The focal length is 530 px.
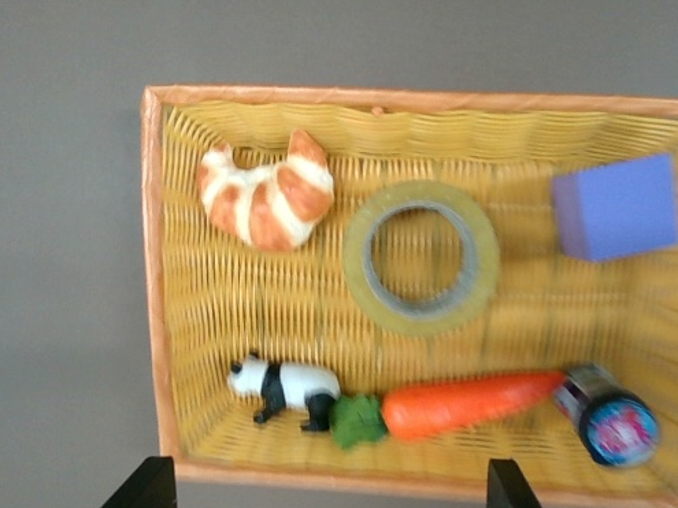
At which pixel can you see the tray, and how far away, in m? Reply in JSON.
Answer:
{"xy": [429, 99], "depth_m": 0.354}

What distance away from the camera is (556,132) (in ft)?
1.196

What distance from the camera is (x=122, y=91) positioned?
1.451ft

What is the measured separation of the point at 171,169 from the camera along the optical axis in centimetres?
39.6

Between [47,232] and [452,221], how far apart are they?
0.336 meters

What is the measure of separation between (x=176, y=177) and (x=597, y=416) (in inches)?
13.34

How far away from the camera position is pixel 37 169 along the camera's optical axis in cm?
45.5

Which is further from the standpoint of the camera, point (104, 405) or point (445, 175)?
point (104, 405)

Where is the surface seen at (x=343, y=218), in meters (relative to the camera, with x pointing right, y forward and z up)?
(0.004, 0.427, 0.028)

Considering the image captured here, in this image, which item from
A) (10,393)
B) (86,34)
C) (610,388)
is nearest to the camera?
(610,388)

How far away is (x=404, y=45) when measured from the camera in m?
0.415

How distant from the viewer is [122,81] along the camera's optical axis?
44.2cm

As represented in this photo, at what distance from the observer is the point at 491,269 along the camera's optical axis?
370 mm

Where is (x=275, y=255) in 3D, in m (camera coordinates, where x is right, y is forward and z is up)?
(-0.050, 0.433, -0.002)

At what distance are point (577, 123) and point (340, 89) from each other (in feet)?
0.526

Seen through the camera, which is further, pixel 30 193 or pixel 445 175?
pixel 30 193

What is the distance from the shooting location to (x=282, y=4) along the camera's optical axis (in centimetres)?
42.3

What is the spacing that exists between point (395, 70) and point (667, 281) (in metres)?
0.256

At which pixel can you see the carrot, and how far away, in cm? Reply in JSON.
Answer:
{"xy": [463, 404], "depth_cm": 40.0}
